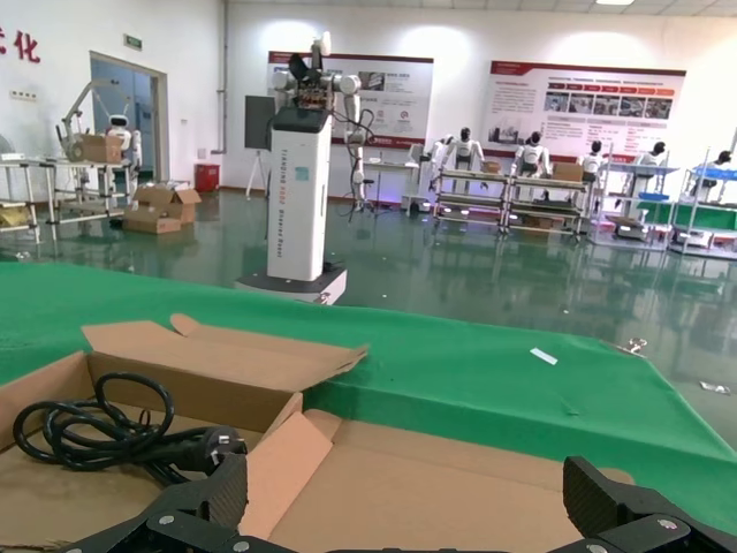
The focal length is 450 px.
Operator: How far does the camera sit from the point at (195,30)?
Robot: 6.22 m
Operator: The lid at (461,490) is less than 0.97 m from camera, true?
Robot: yes
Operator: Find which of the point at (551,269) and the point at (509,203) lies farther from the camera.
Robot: the point at (509,203)
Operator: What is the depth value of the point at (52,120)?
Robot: 4.75 m
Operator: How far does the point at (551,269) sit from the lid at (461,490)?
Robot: 4.24 m
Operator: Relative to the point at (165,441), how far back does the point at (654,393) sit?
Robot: 0.19 m
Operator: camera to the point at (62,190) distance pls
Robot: 4.55 m
